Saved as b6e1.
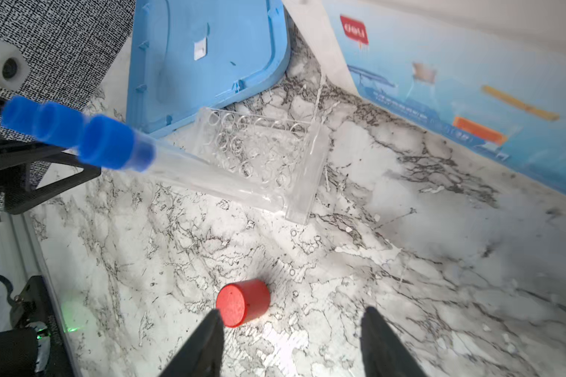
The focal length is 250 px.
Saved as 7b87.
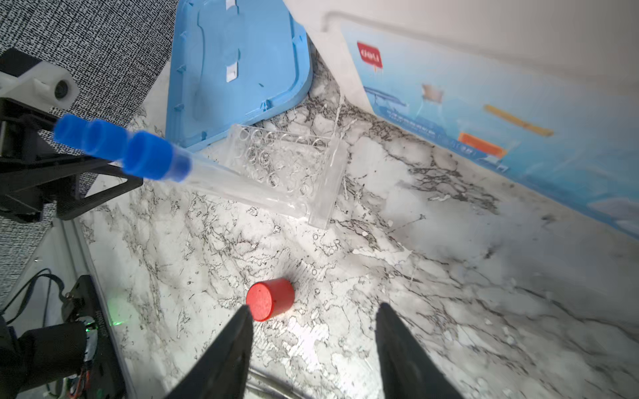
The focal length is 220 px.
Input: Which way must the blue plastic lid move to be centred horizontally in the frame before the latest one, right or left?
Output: right
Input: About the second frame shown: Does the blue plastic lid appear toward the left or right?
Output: left
